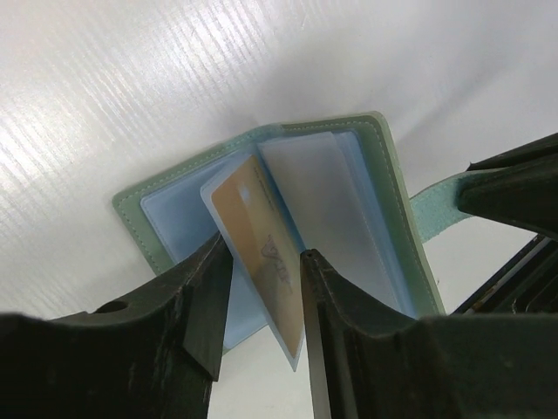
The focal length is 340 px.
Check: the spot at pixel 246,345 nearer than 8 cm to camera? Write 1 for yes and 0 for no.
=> 0
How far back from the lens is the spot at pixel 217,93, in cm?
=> About 16.3 cm from the camera.
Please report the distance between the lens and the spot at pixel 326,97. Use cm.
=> 18.6 cm.
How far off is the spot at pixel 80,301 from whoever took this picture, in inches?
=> Close to 6.2 in.
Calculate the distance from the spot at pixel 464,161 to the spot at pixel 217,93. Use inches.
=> About 6.9 in, straight-line.
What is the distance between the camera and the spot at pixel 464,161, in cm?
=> About 23.7 cm.
